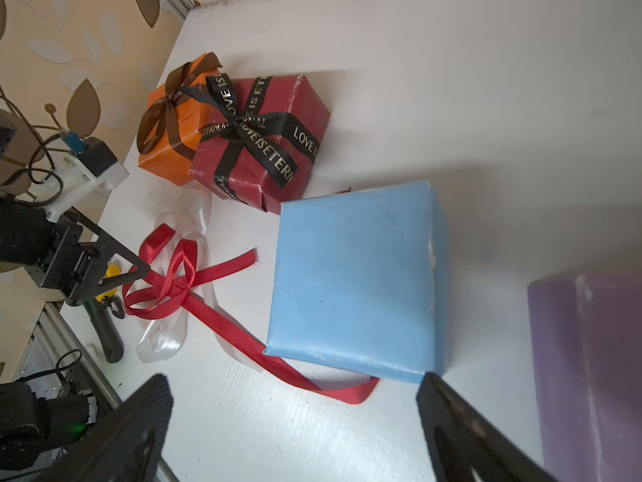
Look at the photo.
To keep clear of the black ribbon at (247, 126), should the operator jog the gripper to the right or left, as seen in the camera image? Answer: right
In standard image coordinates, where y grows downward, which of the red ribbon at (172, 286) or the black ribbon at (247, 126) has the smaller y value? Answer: the black ribbon
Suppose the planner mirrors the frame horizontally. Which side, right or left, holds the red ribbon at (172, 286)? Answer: right
